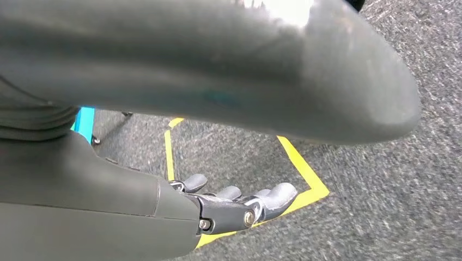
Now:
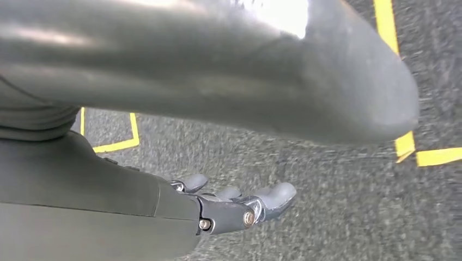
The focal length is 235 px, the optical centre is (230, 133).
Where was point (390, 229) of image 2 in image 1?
out of view
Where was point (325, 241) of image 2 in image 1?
out of view
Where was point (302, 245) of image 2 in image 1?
out of view
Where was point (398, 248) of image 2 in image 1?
out of view
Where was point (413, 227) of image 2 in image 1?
out of view
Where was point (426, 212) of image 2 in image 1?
out of view
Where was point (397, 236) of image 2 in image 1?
out of view
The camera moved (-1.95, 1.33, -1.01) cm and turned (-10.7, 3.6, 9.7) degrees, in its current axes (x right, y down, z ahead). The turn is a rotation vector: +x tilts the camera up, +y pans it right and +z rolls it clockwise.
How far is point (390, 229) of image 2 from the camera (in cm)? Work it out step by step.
In image 1: out of view, so can't triangulate
Depth ≈ 27.9 cm
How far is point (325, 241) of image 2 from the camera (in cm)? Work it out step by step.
In image 1: out of view, so can't triangulate
Depth ≈ 31.3 cm
